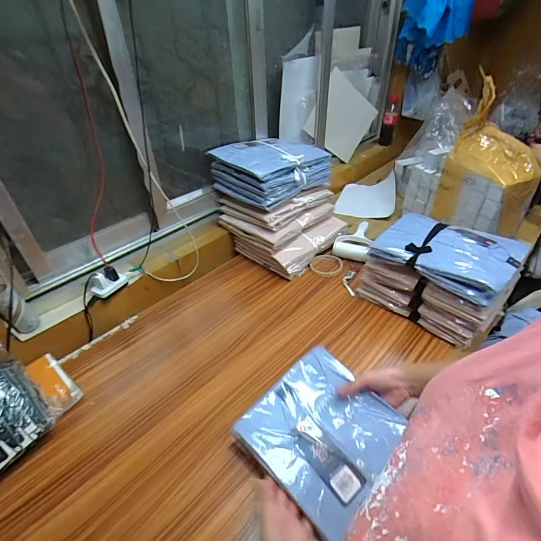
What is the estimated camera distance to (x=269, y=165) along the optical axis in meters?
0.787

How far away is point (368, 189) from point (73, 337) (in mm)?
1114

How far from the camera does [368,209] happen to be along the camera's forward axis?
1.319 meters

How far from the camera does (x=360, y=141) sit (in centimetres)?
142.6

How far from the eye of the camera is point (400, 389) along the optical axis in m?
0.535

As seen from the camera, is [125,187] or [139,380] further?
[125,187]

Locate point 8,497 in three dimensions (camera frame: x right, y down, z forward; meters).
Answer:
(-0.394, 0.341, 0.492)

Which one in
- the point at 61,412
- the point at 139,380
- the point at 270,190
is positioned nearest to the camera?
the point at 61,412

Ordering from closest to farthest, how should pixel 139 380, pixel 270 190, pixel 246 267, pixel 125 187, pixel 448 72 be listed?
pixel 139 380
pixel 270 190
pixel 246 267
pixel 125 187
pixel 448 72

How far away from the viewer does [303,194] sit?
0.890 meters

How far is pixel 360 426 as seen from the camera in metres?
0.520

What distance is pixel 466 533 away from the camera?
162 mm

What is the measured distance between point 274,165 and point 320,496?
26.11 inches

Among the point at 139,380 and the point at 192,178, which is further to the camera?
the point at 192,178

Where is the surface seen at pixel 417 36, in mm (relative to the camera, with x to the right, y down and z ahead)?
(527, -841, 1174)

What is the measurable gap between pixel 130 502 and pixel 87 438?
143mm

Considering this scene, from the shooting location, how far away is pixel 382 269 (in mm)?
736

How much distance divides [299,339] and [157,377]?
11.92 inches

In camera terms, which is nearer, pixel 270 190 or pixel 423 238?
pixel 423 238

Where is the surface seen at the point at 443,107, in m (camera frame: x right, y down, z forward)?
(0.487, -0.458, 0.919)

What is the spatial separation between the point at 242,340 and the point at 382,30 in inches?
51.84

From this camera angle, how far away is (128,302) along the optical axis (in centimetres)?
78.4

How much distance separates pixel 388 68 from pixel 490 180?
810 millimetres
